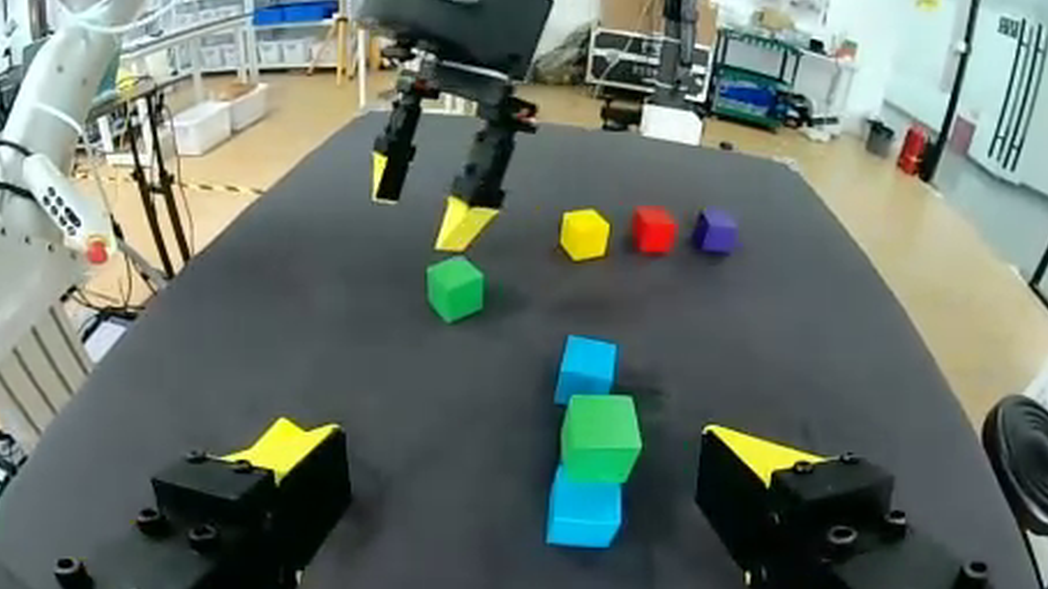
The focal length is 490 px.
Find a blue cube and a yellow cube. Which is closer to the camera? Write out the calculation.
Blue cube: at (585, 373), depth ≈ 26.8 cm
Yellow cube: at (585, 227), depth ≈ 40.9 cm
Depths: 26.8 < 40.9
Closer to the camera: blue cube
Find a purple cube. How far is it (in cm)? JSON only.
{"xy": [714, 239], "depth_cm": 44.3}
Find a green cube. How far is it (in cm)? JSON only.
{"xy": [601, 442], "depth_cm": 19.4}
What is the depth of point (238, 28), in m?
3.400
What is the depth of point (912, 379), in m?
0.313
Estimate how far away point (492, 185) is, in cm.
28.7
